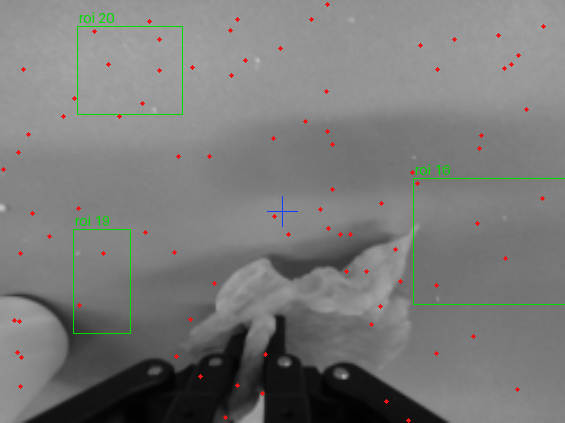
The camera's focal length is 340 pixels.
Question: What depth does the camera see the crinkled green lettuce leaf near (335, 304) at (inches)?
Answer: 5.6 inches

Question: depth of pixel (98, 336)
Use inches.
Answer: 6.6 inches

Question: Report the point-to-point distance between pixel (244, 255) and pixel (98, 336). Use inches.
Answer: 3.4 inches

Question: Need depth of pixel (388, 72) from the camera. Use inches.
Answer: 5.1 inches

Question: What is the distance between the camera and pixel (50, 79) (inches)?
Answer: 5.1 inches

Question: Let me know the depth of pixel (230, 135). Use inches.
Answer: 5.4 inches

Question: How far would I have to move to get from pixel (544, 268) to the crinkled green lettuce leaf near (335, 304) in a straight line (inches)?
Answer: 3.8 inches

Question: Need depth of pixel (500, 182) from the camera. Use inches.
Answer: 5.6 inches

